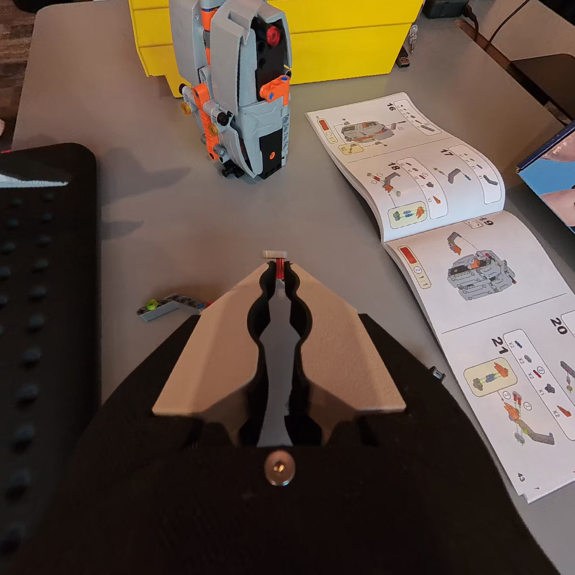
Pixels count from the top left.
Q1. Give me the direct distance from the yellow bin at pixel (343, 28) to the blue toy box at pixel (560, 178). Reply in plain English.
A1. approx 24.7 cm

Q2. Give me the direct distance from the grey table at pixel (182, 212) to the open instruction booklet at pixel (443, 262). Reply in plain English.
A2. approx 22.1 cm

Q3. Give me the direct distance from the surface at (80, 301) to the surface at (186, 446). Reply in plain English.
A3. approx 16.9 cm

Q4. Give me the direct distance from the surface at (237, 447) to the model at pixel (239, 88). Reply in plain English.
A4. approx 19.7 cm

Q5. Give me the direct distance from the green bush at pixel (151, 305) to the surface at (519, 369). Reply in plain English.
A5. approx 26.0 cm

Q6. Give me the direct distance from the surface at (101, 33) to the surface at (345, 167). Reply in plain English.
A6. approx 38.6 cm

